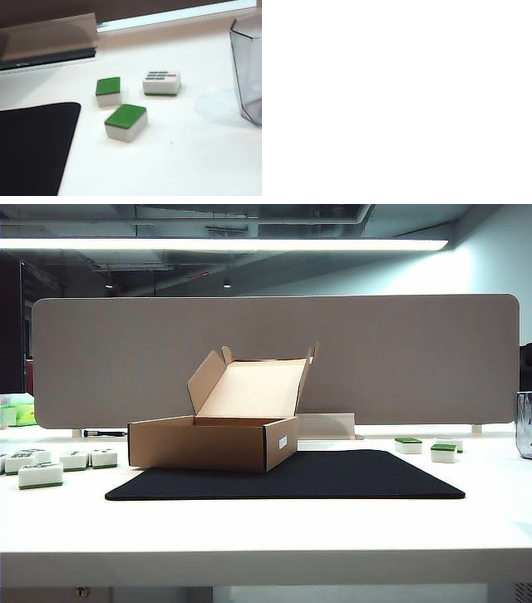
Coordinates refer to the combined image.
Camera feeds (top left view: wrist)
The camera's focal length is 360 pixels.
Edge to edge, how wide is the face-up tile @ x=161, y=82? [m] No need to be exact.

0.03 meters.

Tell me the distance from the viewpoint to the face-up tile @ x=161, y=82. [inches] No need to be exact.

18 inches.

